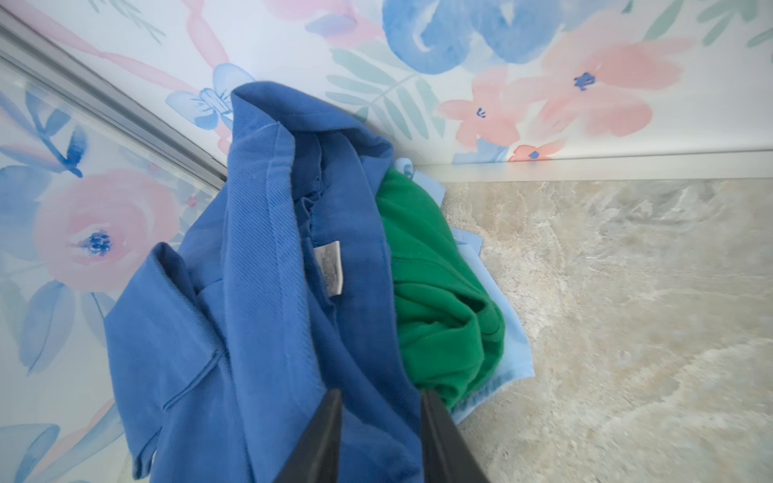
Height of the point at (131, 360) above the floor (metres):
0.082
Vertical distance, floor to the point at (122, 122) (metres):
0.114
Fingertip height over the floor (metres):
0.131
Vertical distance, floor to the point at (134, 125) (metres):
0.105
